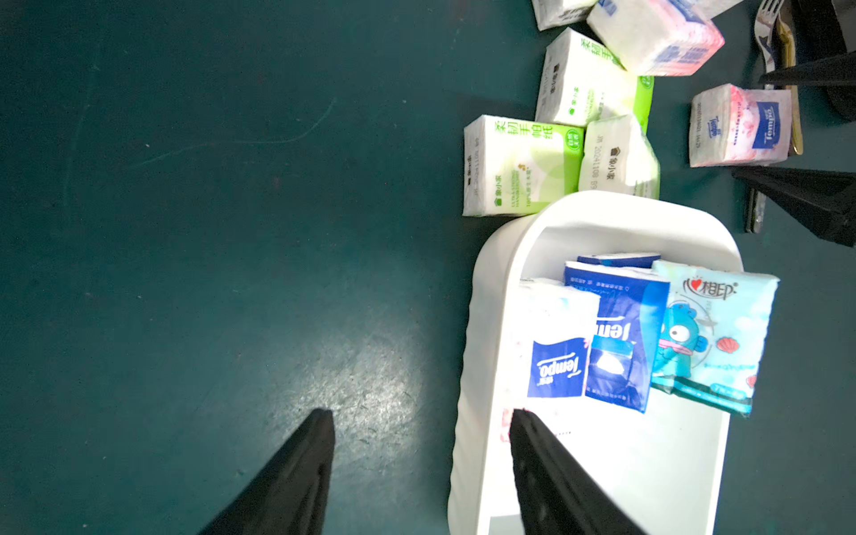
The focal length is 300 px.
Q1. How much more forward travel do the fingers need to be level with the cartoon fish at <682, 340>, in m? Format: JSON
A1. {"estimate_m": 0.07}

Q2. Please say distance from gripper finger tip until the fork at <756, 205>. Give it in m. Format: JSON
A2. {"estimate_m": 0.35}

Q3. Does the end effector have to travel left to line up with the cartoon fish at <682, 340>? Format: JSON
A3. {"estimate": false}

